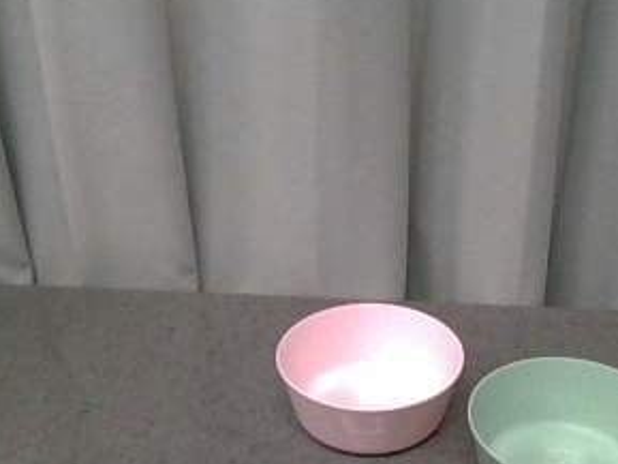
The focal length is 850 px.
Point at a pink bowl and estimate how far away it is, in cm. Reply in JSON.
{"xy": [368, 377], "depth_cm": 60.0}
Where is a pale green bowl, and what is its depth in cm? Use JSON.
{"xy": [574, 437], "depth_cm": 54.0}
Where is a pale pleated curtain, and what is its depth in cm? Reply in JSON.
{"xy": [315, 13], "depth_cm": 56.7}
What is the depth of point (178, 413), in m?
0.574
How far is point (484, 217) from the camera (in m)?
0.667
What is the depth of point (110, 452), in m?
0.540
